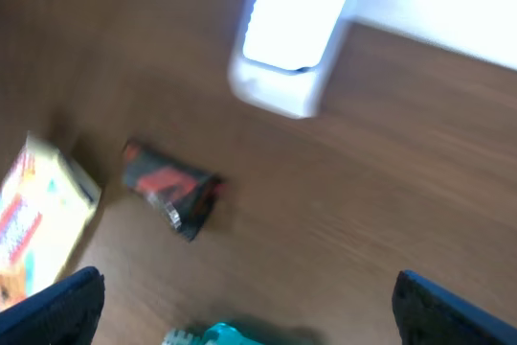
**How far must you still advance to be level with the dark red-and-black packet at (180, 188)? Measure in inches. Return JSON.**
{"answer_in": 9.4}

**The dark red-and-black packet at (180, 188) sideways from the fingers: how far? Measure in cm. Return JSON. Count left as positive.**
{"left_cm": 7.7}

